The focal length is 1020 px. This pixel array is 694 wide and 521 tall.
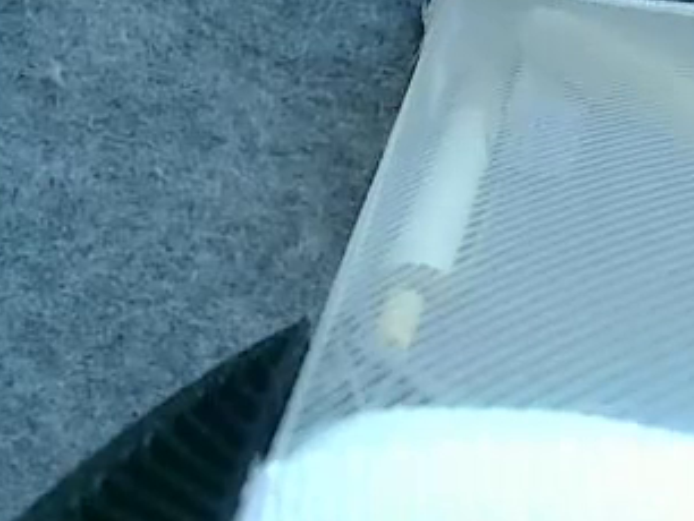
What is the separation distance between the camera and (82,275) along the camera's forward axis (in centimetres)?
25.7

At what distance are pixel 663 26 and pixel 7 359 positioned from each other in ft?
0.61

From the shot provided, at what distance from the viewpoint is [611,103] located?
0.24 m

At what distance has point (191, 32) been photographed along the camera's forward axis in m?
0.26

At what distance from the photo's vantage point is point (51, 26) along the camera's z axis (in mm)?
253

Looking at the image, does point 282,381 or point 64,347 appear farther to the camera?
point 64,347

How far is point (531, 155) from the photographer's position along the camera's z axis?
0.23m

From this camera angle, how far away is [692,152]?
0.780 ft

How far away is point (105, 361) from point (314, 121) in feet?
0.26

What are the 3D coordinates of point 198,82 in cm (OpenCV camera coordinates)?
(-3.7, -4.5, 25.6)

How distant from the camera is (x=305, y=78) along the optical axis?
257 mm

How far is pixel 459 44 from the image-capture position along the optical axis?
25.0 centimetres

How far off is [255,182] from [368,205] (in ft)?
0.10

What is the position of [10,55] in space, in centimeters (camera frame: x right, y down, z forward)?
(-8.4, -5.1, 25.3)

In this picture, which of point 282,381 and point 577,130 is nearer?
point 282,381

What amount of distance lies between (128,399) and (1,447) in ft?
0.11

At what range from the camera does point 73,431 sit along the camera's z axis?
259mm

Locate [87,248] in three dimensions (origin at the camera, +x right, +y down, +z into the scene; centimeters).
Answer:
(-6.5, -0.3, 25.6)

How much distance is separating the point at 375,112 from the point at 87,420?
10.6cm

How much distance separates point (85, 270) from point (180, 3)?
0.234 ft
